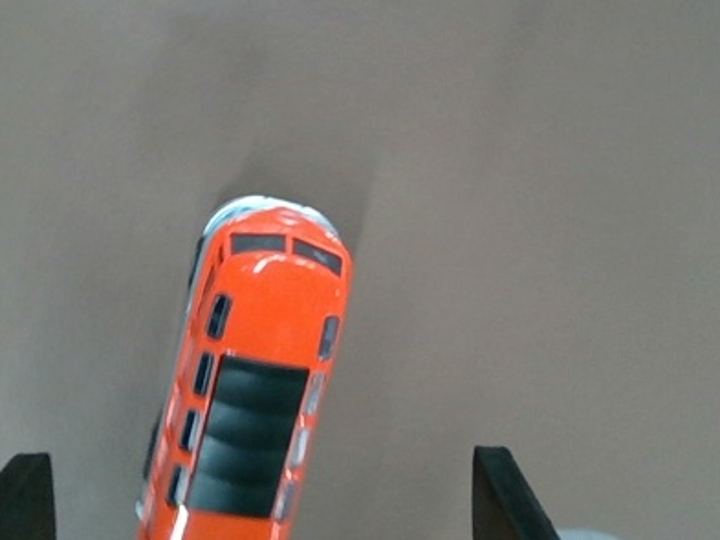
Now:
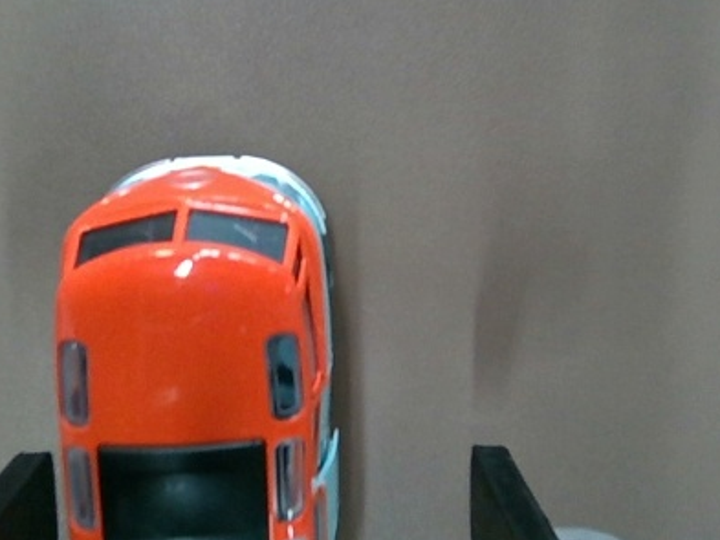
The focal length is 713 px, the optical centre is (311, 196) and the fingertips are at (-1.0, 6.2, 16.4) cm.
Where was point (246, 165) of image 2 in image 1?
[308, 213]
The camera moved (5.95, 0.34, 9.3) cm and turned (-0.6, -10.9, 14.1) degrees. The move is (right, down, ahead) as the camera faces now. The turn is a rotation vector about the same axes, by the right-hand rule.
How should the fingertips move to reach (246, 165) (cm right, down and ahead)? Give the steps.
In image 1: (308, 213)
Lens distortion: small
Without the rotation = (308, 213) rotated by (0.6, 10.9, -14.1) degrees = (447, 189)
Shift in x = 447 − 246 = 201 px
Pixels from centre = 447 − 311 = 136 px
Depth = (focal length × move right − pixels from centre × move ahead) / shift = (713 × 5.95 − 136 × 9.3) / 201 = (4242.35 − 1264.8) / 201 = 2977.55 / 201 = 14.8 cm
Right of the camera = (x − centre x) × depth / focal length = (246 − 311) × 14.8 / 713 = -1.3 cm
Down from the camera = (y − centre y) × depth / focal length = (165 − 196) × 14.8 / 713 = -0.6 cm
Offset = (right, down, depth) − fingertips = (-1.3, -0.6, 14.8) − (-1.0, 6.2, 16.4) = (-0.3, -6.8, -1.6) cm
Would closing now pinch that exact spot? no
